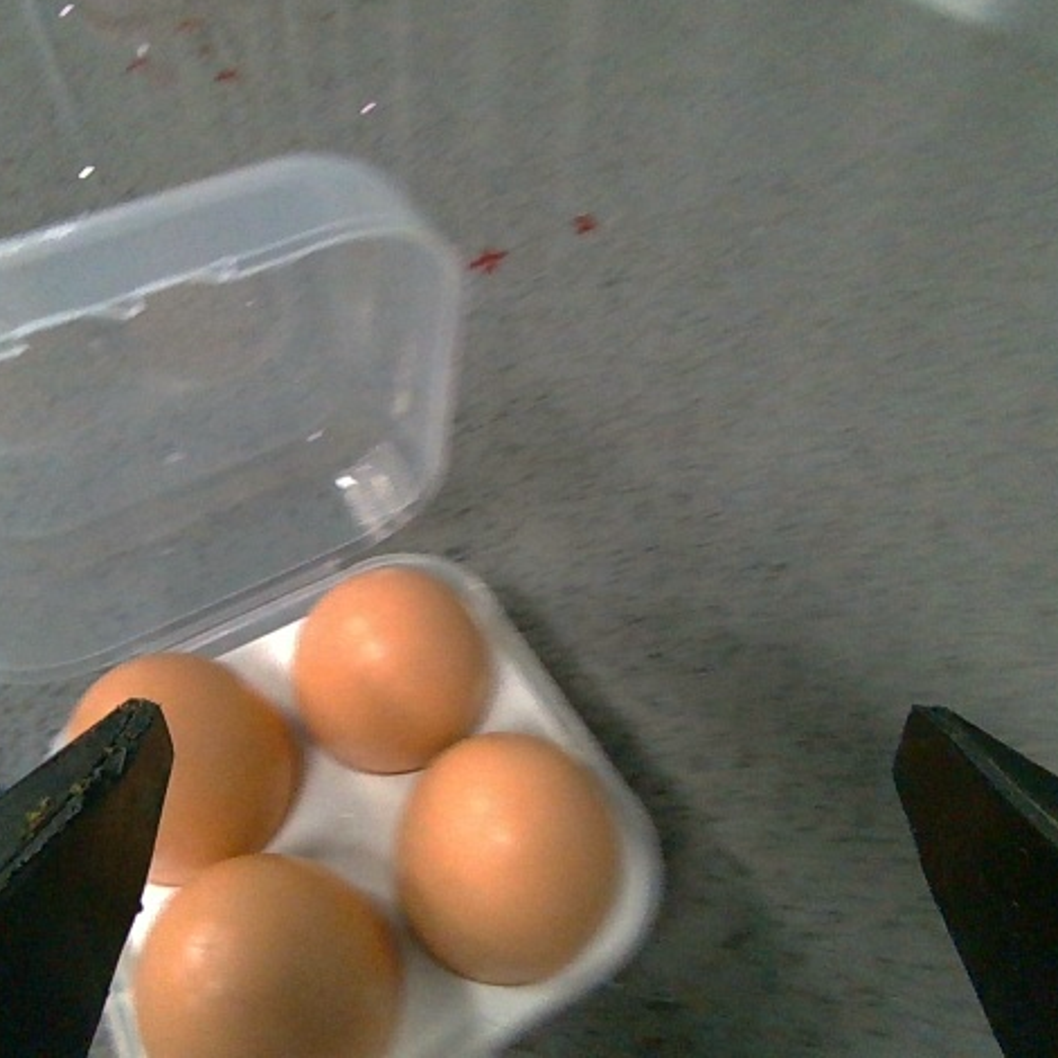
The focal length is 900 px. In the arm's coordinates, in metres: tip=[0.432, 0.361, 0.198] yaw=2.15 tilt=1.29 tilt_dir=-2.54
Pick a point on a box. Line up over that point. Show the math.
Box: pixel (115, 428)
Going straight down, the gripper lands at: (511, 936)
Gap right in the image ≈ -0.076 m
Gap up in the image ≈ 0.085 m
Image right, in the arm's axes = (cos(yaw), sin(yaw)) = (cos(2.15), sin(2.15)) = (-0.547, 0.837)
Image up, in the arm's axes = (-sin(yaw), cos(yaw)) = (-0.837, -0.547)
Move = gap right * image right + gap up * image up = -0.076 * (-0.547, 0.837) + 0.085 * (-0.837, -0.547) = (-0.030, -0.110) m
Goal = tip + move = (0.432, 0.361) + (-0.030, -0.110) = (0.402, 0.251) m
Length of the move = sqrt((-0.030)^2 + (-0.110)^2) = 0.114 m
Lined up already (within 0.02 m)? 0.114 >= 0.02, so no
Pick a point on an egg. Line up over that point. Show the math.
Egg: pixel (266, 957)
Going straight down, the gripper lands at: (511, 936)
Gap right in the image ≈ -0.037 m
Gap up in the image ≈ -0.007 m
Image right, in the arm's axes = (cos(yaw), sin(yaw)) = (cos(2.15), sin(2.15)) = (-0.547, 0.837)
Image up, in the arm's axes = (-sin(yaw), cos(yaw)) = (-0.837, -0.547)
Move = gap right * image right + gap up * image up = -0.037 * (-0.547, 0.837) + (-0.007) * (-0.837, -0.547) = (0.026, -0.027) m
Goal = tip + move = (0.432, 0.361) + (0.026, -0.027) = (0.458, 0.334) m
Length of the move = sqrt(0.026^2 + (-0.027)^2) = 0.037 m
Lined up already (within 0.02 m)? 0.037 >= 0.02, so no
